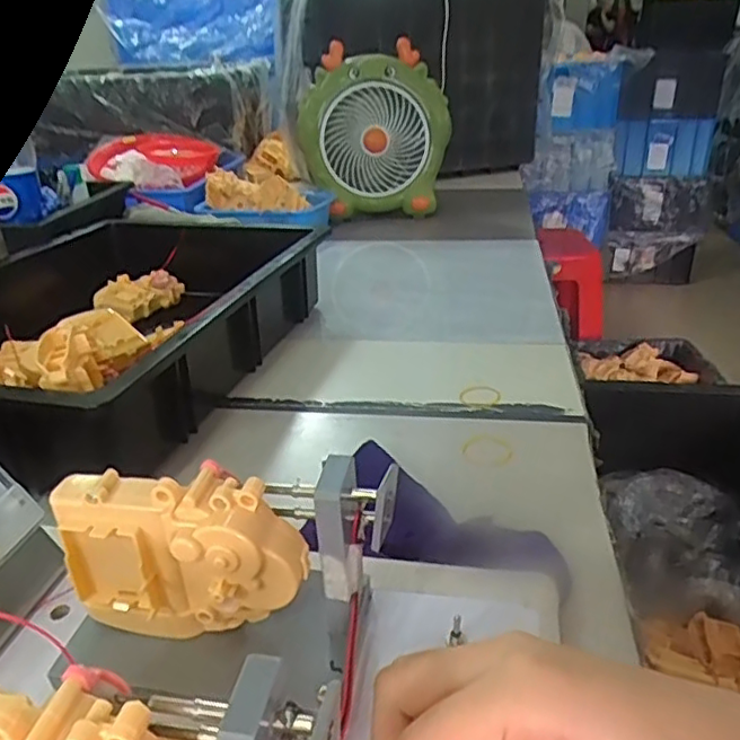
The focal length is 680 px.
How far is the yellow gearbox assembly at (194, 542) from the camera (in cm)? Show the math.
Edge pixels: (64, 554), (309, 551)
Actual span ≈ 9.7 cm
Span in the image = √((309 - 64)² + (554 - 551)²) = 245 px
Depth = focal length × actual span / span in the image = 680 × 9.7 / 245 = 26.9 cm
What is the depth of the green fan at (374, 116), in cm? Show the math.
Edge pixels: (403, 35), (403, 212)
Actual span ≈ 32.0 cm
Span in the image = 212 - 35 = 177 px
Depth = focal length × actual span / span in the image = 680 × 32.0 / 177 = 122.9 cm
